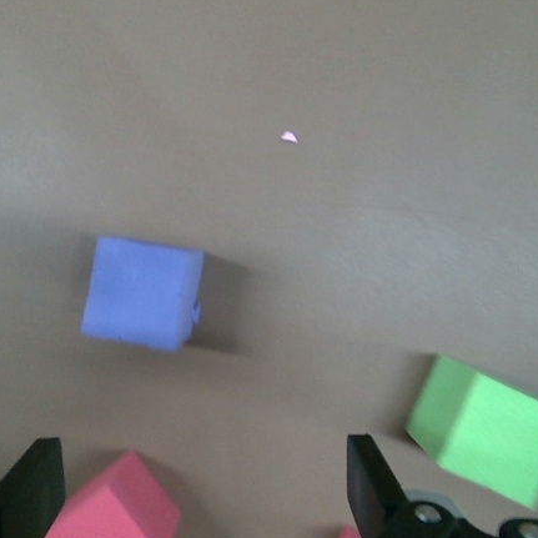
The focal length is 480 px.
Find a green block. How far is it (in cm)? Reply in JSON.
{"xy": [489, 428], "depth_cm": 28.0}
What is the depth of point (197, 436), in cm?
35.3
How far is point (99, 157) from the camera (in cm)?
35.3
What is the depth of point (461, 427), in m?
0.281
